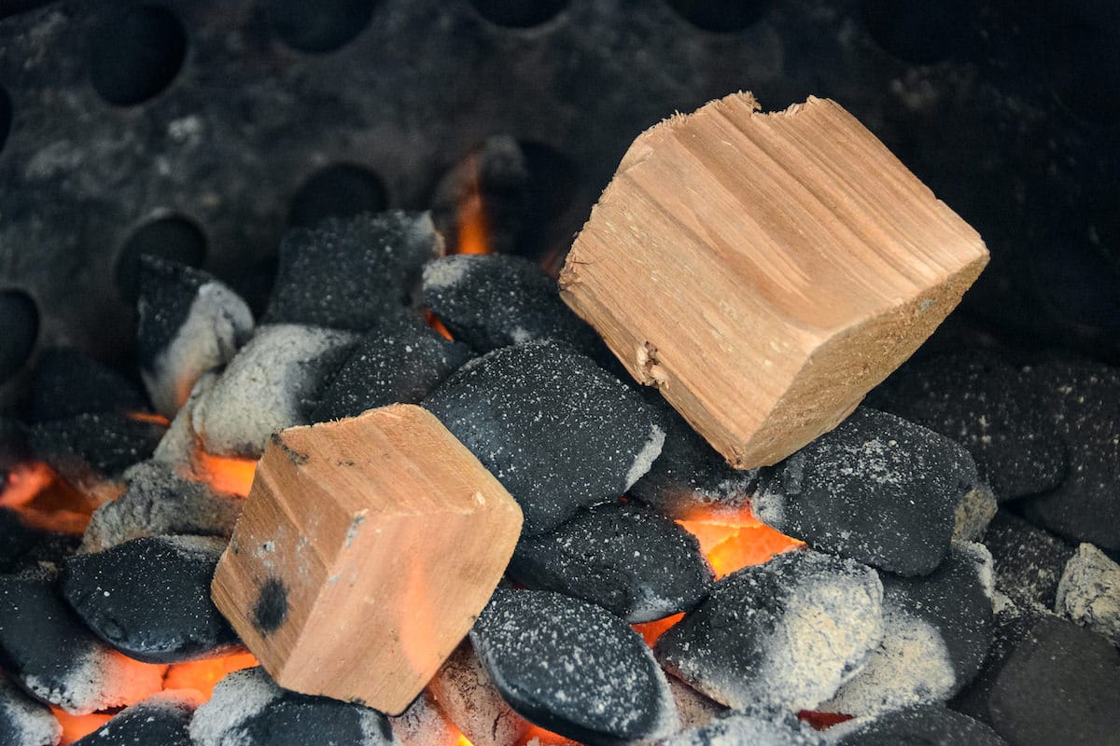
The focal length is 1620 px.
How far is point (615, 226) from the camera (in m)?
0.38
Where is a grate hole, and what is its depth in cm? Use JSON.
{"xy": [337, 195], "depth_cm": 50.3}
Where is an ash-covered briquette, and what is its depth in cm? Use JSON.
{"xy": [549, 427], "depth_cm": 39.0}
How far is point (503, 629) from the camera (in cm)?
37.2
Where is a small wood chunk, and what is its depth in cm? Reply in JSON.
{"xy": [765, 270], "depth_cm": 37.1}
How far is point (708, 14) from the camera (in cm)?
46.5
